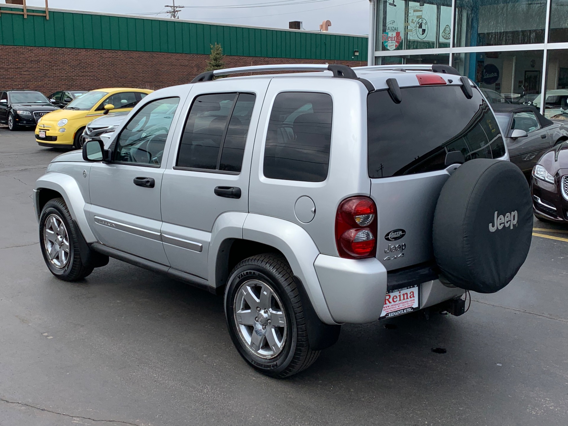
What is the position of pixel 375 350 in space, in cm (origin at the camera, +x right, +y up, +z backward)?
(67, -100, -429)

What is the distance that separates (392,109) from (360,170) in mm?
495

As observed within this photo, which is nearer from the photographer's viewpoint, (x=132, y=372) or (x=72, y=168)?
(x=132, y=372)

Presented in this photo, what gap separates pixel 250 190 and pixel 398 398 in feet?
5.22

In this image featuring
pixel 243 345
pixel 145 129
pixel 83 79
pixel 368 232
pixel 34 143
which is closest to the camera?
pixel 368 232

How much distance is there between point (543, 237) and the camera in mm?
7605

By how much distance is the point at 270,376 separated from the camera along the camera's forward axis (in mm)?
3859

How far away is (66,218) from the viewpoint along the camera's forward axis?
554 centimetres

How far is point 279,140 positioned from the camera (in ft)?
12.3

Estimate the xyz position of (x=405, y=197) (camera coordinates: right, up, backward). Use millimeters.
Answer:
(724, 92, -3504)

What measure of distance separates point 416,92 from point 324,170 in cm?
83

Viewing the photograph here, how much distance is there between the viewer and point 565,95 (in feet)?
49.3

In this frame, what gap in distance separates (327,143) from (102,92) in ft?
48.3

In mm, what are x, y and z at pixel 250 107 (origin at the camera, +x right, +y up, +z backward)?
(-230, 714, -4004)

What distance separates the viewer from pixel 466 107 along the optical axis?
401 centimetres

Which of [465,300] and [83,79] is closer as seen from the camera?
[465,300]

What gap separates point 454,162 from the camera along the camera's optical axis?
3783mm

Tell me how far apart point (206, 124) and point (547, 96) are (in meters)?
13.7

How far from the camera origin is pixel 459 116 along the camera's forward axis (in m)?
3.91

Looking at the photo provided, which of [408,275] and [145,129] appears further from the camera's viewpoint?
[145,129]

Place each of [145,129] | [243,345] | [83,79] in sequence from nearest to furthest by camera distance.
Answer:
[243,345] → [145,129] → [83,79]

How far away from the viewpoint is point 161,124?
472 cm

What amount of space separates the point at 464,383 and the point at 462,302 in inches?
24.2
